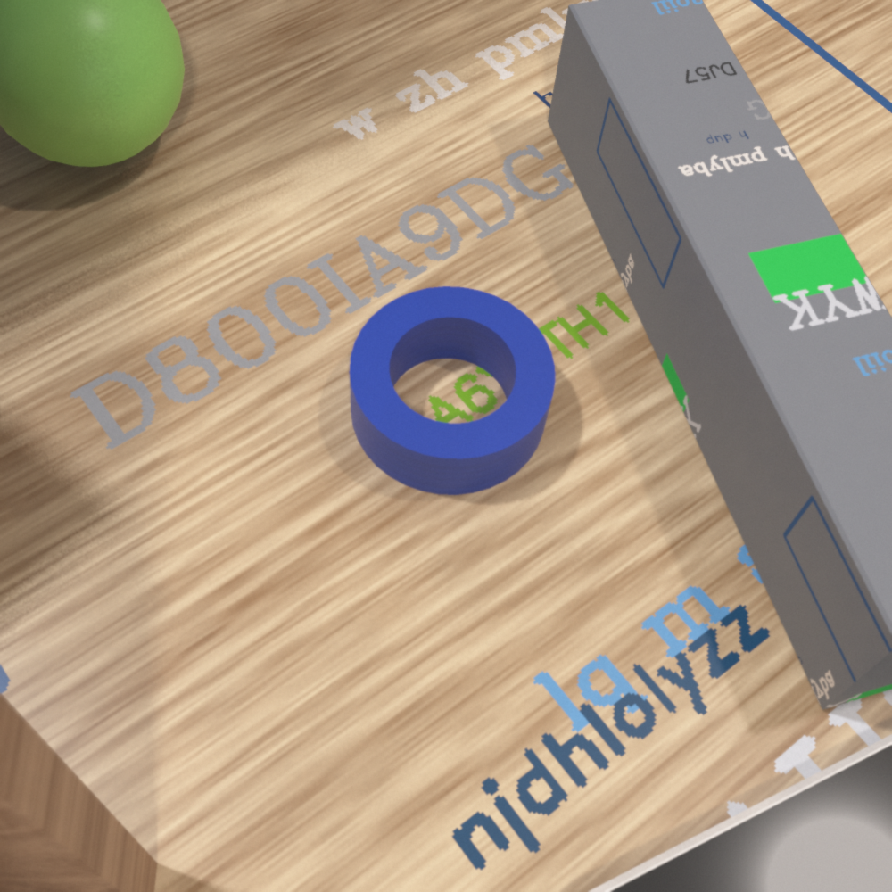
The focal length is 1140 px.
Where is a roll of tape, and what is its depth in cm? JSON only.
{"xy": [460, 337], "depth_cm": 30.1}
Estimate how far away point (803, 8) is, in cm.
39.0
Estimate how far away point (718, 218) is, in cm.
28.0
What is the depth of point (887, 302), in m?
0.328
